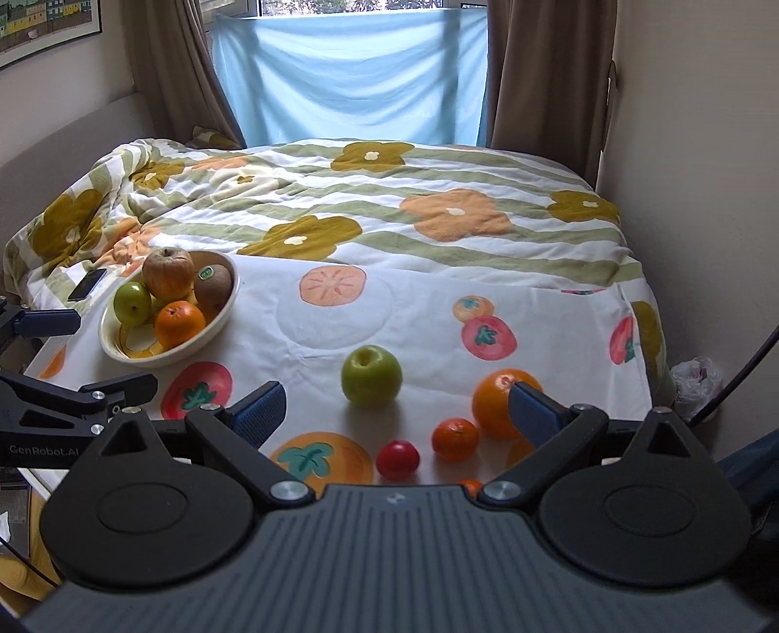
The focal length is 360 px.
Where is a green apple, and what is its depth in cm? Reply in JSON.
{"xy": [371, 377], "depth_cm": 28.5}
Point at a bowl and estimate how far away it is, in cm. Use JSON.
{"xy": [109, 328], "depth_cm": 34.9}
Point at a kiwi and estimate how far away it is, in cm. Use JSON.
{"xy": [212, 282], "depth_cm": 38.2}
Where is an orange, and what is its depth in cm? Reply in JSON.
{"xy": [491, 396], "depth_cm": 27.1}
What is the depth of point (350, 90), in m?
1.451
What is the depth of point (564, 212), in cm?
92.6
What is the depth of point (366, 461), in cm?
27.3
